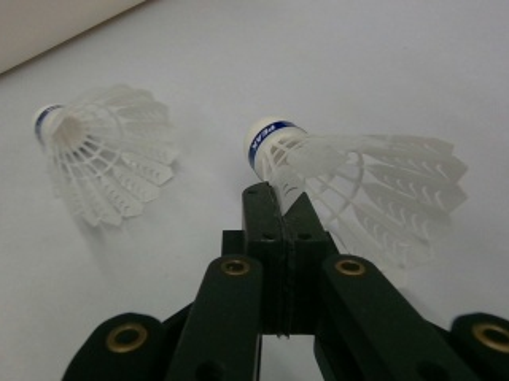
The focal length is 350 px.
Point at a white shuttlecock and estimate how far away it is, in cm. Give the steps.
Location: (104, 135)
Edges: (51, 175), (172, 135)
Size in the image = sqrt((172 - 51)^2 + (175 - 135)^2) = 127 px
Physical size ≈ 7.0 cm
Depth = focal length * physical size / size in the image = 350 * 7.0 / 127 = 19.3 cm
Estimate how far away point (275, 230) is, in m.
0.082
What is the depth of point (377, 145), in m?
0.128
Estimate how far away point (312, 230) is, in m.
0.081
